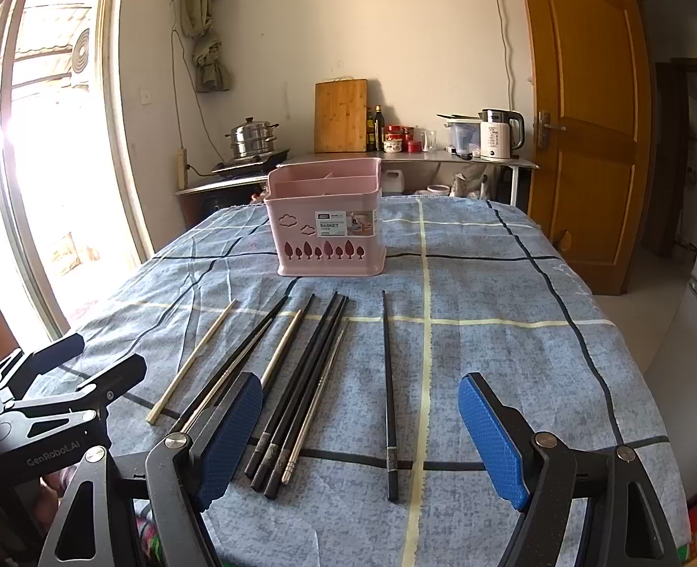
What's the camera's distance to the pink utensil basket at (328,220)? (in centimeters) Return JSON.
Answer: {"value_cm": 38.0}
How much distance lies between the pink utensil basket at (328,220) and the spot at pixel (618,235), point to point? (in centimeters) Return JSON.
Answer: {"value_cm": 178.4}
What distance separates the spot at pixel (347,282) from the spot at pixel (453,253)? (in centimeters) Return JSON.
Answer: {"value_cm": 16.8}
I want to know how far the spot at pixel (413,401) is from the camera. (in centimeters) Return JSON.
Answer: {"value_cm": 22.3}
How far into the scene is the spot at pixel (545,453), counting from the camera? (in centimeters) Return JSON.
Answer: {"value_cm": 5.9}
what is distance of the spot at pixel (241,227) to the camera
(in centimeters) Return JSON.
Answer: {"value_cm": 65.7}
Please report the distance between the lens and the spot at pixel (371,172). (in centimeters) Return JSON.
Answer: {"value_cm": 42.2}
